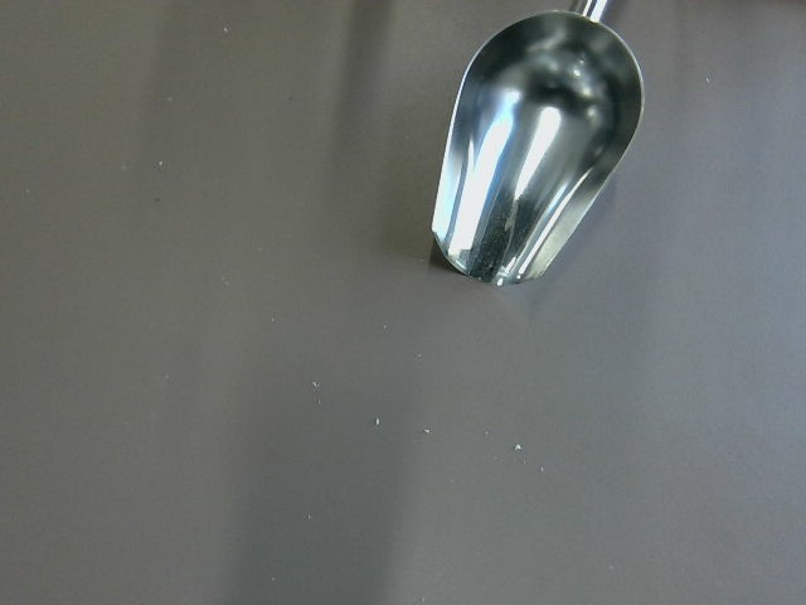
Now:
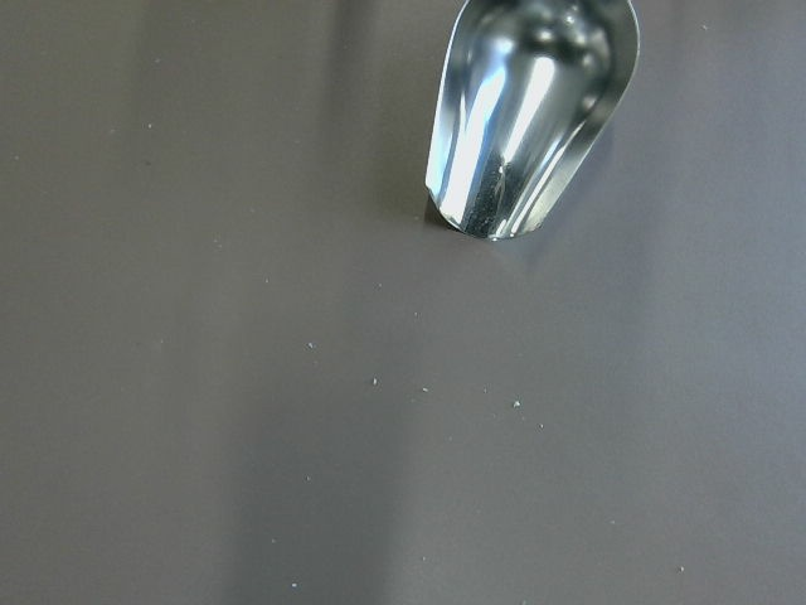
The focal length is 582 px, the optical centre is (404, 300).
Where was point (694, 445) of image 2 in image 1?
[693, 492]
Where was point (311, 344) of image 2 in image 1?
[315, 382]
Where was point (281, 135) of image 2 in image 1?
[290, 174]
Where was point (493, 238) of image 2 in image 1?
[497, 283]
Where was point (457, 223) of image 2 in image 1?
[462, 267]
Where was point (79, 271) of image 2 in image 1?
[87, 304]
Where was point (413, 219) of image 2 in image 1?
[418, 261]
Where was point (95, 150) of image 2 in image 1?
[106, 184]
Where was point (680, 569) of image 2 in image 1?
out of view
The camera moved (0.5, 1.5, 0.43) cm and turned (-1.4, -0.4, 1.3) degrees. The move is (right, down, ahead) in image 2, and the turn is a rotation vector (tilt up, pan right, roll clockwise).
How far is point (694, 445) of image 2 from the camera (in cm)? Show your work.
Match in image 1: (693, 492)
Lens distortion: small
Without the rotation = (693, 492) rotated by (1.4, 0.4, -1.3) degrees = (700, 470)
Parallax in y = 470 − 445 = 25 px
Pixels from centre = 470 − 300 = 170 px
Depth = (focal length × move down − pixels from centre × move ahead) / parallax = (582 × 1.5 − 170 × 0.43) / 25 = (873 − 73.1) / 25 = 799.9 / 25 = 32.0 cm
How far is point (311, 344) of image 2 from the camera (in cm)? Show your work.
Match in image 1: (315, 382)
Lens distortion: small
Without the rotation = (315, 382) rotated by (1.4, 0.4, -1.3) degrees = (321, 369)
Parallax in y = 369 − 344 = 25 px
Pixels from centre = 369 − 300 = 69 px
Depth = (focal length × move down − pixels from centre × move ahead) / parallax = (582 × 1.5 − 69 × 0.43) / 25 = (873 − 29.67) / 25 = 843.33 / 25 = 33.7 cm
